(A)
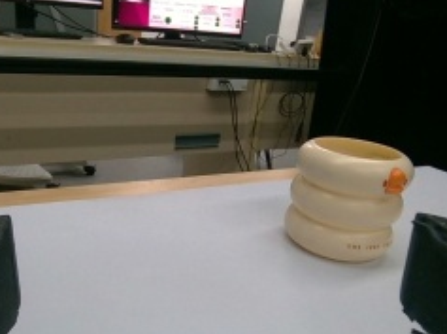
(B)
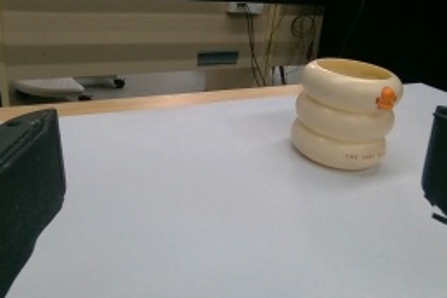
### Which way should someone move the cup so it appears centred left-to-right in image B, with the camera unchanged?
left

